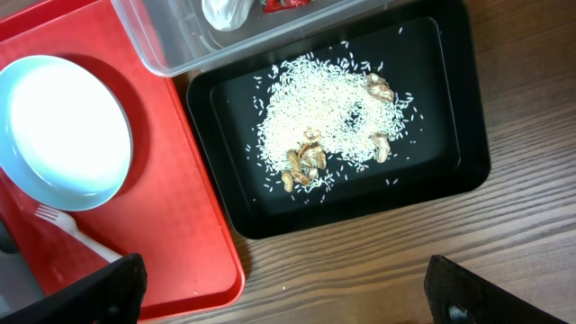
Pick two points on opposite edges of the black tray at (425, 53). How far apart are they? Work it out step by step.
Actual size ≈ 27.7 cm
Edges: (203, 152), (478, 87)
Size in the image = √((478 - 203)² + (152 - 87)²) = 283 px
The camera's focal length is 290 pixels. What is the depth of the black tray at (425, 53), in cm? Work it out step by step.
Distance from the camera = focal length × actual size / size in the image = 290 × 27.7 / 283 = 28.4 cm
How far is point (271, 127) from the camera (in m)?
0.329
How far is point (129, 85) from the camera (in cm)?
33.6
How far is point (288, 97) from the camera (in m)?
0.318
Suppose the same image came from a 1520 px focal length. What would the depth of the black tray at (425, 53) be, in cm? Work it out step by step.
Distance from the camera = focal length × actual size / size in the image = 1520 × 27.7 / 283 = 148.8 cm
